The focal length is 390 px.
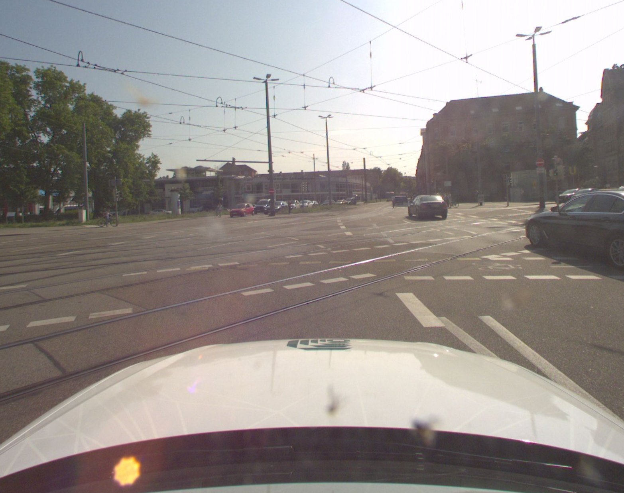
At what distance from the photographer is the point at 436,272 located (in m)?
7.39

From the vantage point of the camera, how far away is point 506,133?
68.2 metres

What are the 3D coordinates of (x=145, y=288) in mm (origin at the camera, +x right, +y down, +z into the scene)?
(-2977, 716, 7096)

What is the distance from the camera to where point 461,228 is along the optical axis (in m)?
16.4

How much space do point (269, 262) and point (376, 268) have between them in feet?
9.05

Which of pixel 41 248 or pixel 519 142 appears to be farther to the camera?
pixel 519 142

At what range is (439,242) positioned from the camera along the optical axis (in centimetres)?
1169

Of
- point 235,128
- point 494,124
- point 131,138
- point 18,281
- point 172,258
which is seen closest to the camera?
point 18,281

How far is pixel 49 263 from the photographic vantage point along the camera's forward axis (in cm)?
1111

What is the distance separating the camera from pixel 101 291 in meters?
7.14

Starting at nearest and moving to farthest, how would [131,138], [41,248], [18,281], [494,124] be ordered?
[18,281] < [41,248] < [131,138] < [494,124]

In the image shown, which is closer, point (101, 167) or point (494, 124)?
point (101, 167)

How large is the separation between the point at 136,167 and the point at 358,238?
171 feet

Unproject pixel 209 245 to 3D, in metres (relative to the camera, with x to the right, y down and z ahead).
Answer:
(-3.72, -0.09, 14.20)

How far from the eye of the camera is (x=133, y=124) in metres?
59.3

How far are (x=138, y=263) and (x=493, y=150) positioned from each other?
6224 cm

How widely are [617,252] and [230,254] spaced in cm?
894

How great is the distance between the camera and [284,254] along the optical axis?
35.2 ft

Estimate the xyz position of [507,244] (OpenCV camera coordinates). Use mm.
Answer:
(5382, -87, 10738)

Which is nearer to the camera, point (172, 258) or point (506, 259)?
point (506, 259)

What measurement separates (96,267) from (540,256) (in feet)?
34.9

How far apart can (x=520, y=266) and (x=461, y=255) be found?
61.5 inches

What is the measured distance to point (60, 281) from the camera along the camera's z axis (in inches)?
323
